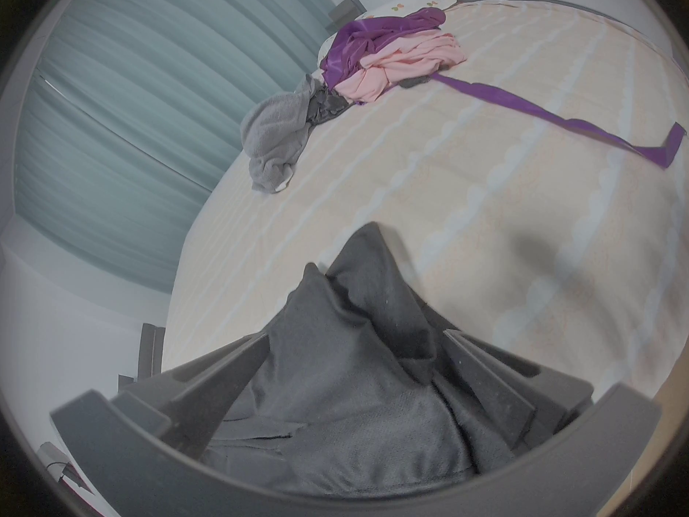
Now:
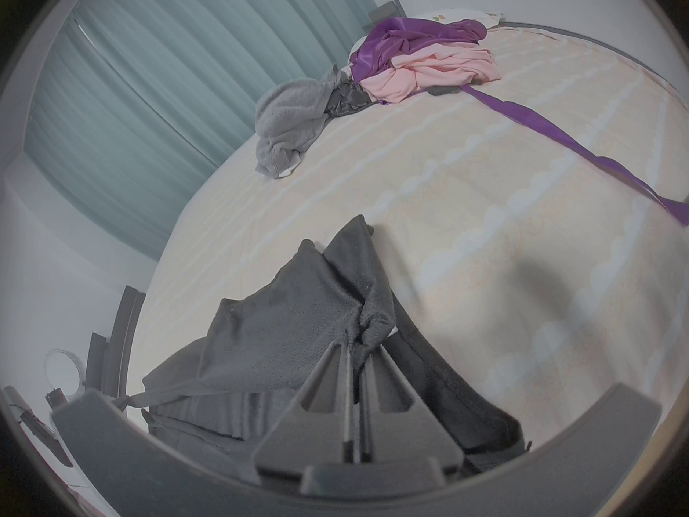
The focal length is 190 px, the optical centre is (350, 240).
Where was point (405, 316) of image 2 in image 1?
[413, 294]
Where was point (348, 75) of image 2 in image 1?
[321, 82]
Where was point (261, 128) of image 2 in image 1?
[249, 148]
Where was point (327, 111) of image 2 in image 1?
[309, 120]
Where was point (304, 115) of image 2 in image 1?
[288, 128]
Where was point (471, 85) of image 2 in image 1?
[439, 71]
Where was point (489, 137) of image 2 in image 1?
[463, 121]
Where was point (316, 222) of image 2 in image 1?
[321, 228]
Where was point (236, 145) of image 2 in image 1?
[224, 166]
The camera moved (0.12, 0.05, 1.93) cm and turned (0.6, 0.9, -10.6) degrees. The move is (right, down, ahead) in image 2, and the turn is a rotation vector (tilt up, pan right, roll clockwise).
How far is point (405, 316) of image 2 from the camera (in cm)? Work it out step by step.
Match in image 1: (413, 294)
Lens distortion: small
With the camera's turn undone = (413, 294) rotated by (-0.6, -0.9, 10.6) degrees = (399, 306)
Shift in y = 306 − 316 = -10 px
Pixels from centre = 306 − 240 = 66 px
Depth = (focal length × move down − pixels from centre × move ahead) / shift = (190 × 0.05 − 66 × 1.93) / (-10) = (9.5 − 127.38) / (-10) = -117.88 / (-10) = 11.8 cm
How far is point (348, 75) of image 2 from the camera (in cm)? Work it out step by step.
Match in image 1: (321, 82)
Lens distortion: too large to triangulate
Estimated depth ≈ 33.8 cm
